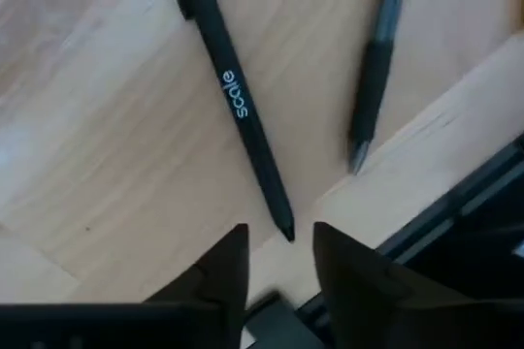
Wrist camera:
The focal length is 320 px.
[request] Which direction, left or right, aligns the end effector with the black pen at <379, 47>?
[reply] right
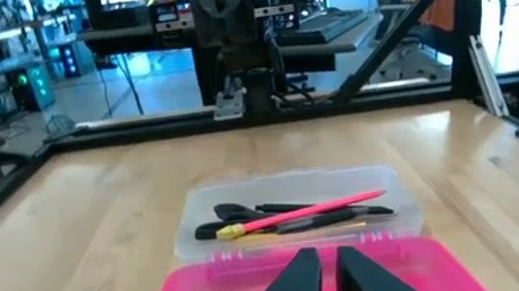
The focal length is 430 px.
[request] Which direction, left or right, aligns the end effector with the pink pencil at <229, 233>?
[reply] left
